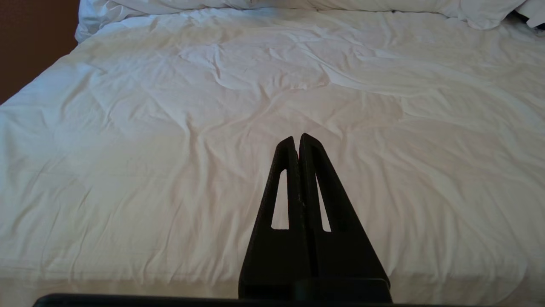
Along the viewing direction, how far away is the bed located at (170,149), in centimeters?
53.4
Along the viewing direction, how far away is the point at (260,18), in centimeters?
107.1
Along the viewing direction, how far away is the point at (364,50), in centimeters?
84.4
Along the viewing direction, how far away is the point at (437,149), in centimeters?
51.9
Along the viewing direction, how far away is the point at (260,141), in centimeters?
54.7
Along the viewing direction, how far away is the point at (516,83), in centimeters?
67.7
